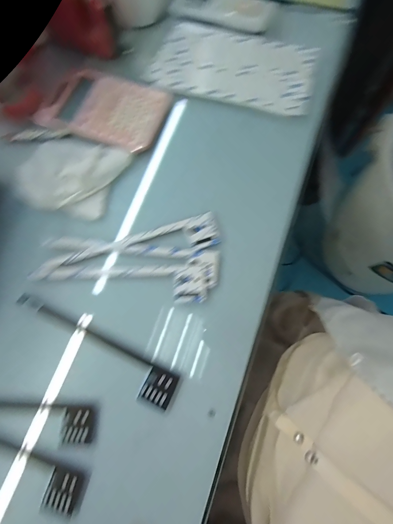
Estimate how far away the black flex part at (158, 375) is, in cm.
30.2
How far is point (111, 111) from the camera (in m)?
0.384
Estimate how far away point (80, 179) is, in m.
0.353
